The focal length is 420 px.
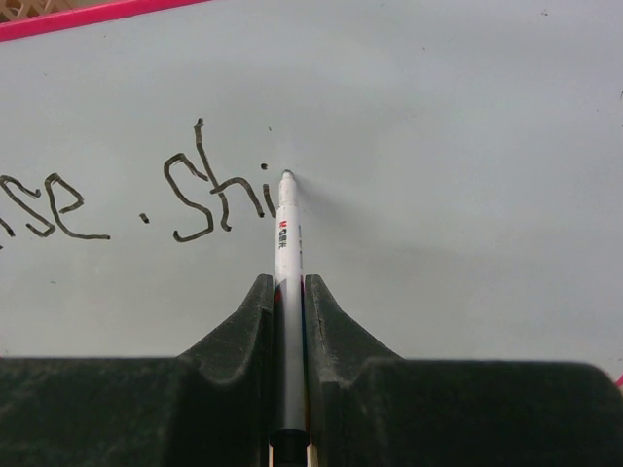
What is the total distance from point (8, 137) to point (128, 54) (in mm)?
69

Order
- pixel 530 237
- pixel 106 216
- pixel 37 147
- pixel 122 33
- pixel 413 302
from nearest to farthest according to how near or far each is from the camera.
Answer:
pixel 122 33 → pixel 37 147 → pixel 106 216 → pixel 530 237 → pixel 413 302

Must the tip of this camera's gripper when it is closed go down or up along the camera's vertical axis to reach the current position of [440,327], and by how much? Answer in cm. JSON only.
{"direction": "down", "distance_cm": 3.9}

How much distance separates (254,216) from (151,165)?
53 mm

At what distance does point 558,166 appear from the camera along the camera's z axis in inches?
7.95

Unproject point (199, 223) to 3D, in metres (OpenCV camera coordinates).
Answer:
(-0.056, -0.005, 0.209)

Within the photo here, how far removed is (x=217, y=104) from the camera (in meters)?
0.178

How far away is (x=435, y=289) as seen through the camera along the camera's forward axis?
0.240 m

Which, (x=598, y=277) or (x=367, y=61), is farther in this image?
(x=598, y=277)

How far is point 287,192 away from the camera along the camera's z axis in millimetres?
184

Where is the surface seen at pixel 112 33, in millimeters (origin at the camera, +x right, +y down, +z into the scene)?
(-77, -77, 161)

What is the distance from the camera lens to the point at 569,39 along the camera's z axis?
0.171 m

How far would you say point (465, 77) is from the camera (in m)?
0.177

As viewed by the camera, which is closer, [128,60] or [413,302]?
[128,60]

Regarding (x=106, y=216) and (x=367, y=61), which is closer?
(x=367, y=61)

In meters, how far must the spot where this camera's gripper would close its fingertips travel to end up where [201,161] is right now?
0.078

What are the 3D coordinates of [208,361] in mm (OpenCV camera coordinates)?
(-18, 23, 75)

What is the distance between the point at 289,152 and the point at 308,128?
0.044 ft

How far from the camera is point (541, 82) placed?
7.09 inches

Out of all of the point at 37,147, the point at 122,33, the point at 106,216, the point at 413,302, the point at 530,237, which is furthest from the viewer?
the point at 413,302

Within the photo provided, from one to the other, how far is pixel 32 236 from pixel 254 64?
143 millimetres

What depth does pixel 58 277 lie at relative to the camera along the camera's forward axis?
0.730ft

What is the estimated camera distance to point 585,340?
0.273 m

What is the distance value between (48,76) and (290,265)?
5.04 inches

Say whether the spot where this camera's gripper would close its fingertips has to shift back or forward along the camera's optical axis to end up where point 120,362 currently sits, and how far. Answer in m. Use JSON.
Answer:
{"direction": "back", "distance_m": 0.116}

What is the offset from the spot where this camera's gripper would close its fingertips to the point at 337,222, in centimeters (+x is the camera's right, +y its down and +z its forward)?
(2.0, -2.3, 6.3)

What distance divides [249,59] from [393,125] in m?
0.067
